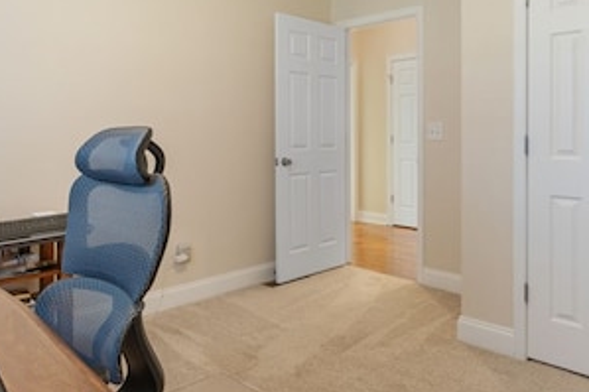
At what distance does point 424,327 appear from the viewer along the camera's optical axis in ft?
9.61

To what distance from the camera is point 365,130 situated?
20.1ft

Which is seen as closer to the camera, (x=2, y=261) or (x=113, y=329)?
(x=113, y=329)

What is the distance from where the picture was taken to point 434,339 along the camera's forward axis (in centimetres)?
277

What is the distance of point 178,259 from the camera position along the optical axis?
10.9ft

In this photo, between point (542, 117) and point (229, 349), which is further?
point (229, 349)

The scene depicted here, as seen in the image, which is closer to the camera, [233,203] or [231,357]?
[231,357]

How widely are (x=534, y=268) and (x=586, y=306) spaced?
26 centimetres

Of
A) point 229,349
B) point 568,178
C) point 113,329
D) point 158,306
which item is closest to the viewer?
point 113,329

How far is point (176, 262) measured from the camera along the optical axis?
10.9 feet

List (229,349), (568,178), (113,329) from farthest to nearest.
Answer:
1. (229,349)
2. (568,178)
3. (113,329)

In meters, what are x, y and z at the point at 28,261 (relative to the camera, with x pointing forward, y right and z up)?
(2.55, -1.29, -0.29)

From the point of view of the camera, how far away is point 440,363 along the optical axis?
2.50m

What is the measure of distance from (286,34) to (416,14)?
100 cm

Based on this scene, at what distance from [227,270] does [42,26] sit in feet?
6.44

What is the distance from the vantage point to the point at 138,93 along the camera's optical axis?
3.02 metres

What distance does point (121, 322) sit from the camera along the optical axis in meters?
1.28

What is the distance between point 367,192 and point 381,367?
3891 mm

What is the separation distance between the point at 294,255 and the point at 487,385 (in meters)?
1.81

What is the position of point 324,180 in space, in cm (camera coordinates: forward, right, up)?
(400, 26, 16)

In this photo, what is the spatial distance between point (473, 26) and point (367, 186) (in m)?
3.84

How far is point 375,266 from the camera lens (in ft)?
13.9

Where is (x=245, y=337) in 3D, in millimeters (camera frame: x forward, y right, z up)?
(2854, -256, -751)
